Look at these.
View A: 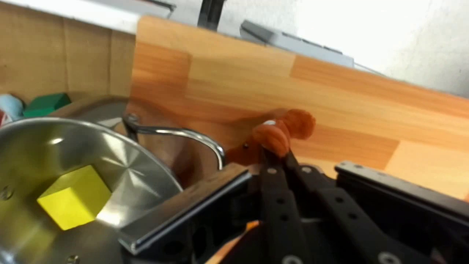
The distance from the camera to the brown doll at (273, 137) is 156 millimetres.
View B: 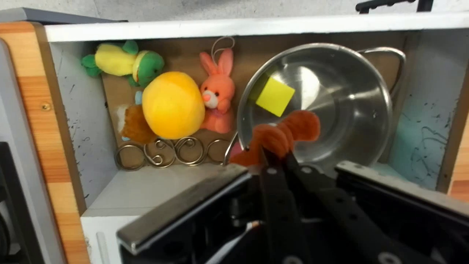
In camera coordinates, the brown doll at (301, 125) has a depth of 173 millimetres.
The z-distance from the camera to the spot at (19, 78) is 215 millimetres.
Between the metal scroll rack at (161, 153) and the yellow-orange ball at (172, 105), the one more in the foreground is the yellow-orange ball.
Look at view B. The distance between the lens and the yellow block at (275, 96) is 254 millimetres.
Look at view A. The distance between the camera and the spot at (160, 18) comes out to 166 millimetres.
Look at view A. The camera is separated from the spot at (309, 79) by 195 millimetres.
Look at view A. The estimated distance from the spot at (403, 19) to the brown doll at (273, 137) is 855 millimetres.
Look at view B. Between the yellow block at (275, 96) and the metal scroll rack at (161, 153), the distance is 158 millimetres.
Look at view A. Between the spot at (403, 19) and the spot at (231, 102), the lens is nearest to the spot at (231, 102).
